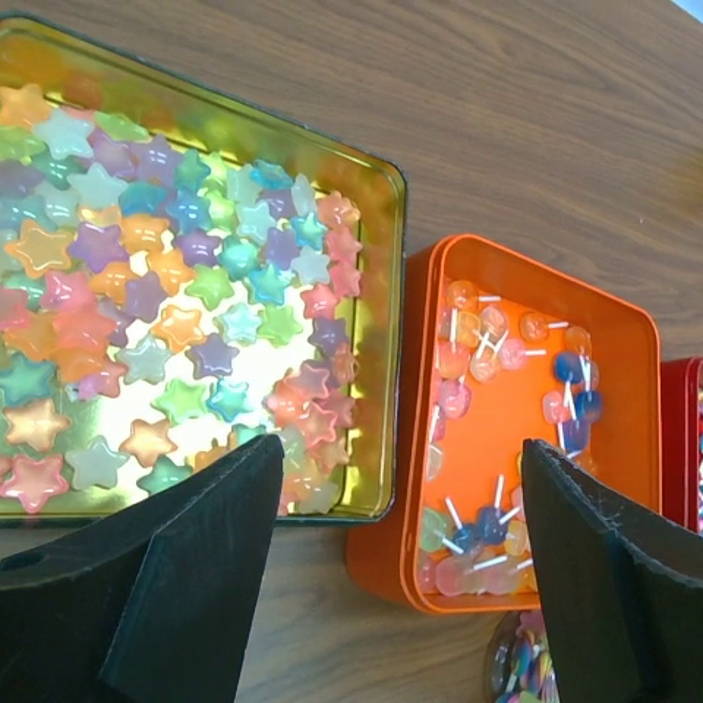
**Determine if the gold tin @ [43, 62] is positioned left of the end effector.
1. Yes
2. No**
1

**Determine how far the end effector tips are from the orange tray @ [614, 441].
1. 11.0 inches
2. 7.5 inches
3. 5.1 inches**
1

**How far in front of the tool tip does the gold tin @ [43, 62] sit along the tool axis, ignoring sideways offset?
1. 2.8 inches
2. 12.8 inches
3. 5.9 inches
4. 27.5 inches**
3

